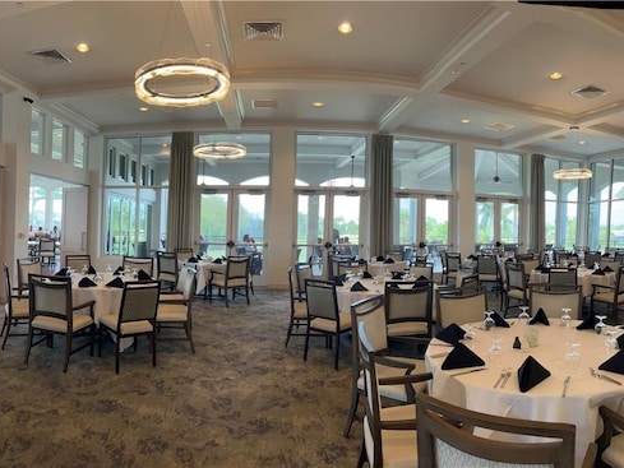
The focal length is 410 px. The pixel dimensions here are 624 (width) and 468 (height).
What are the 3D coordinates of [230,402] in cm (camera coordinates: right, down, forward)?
(-72, 148, 359)

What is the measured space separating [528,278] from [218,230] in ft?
22.8

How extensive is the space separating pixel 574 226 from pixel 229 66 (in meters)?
12.4

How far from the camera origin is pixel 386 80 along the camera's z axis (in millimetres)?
6581

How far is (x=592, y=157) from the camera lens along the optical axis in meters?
12.8

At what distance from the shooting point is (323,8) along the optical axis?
4675 mm

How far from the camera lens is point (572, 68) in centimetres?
613

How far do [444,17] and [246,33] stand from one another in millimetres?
2436

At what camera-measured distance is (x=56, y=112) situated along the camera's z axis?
873 cm

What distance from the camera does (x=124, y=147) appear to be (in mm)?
10713

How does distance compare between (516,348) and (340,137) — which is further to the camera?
(340,137)

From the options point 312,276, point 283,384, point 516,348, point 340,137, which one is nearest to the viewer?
point 516,348

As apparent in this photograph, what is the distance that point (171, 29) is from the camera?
17.4 ft

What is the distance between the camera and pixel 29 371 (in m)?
4.16

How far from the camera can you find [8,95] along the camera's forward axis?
7.31m

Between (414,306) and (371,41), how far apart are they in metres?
3.54

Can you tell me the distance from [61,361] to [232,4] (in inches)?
173

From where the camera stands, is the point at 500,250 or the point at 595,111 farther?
the point at 500,250

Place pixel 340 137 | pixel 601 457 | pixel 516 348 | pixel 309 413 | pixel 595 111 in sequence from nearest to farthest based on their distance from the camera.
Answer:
pixel 601 457 < pixel 516 348 < pixel 309 413 < pixel 595 111 < pixel 340 137

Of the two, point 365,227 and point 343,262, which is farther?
point 365,227

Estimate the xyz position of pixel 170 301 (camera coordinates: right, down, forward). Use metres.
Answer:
(-1.74, 0.83, 5.04)

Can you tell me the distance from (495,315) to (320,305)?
1890 millimetres

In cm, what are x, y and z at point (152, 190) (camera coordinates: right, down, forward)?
(-409, -111, 1052)
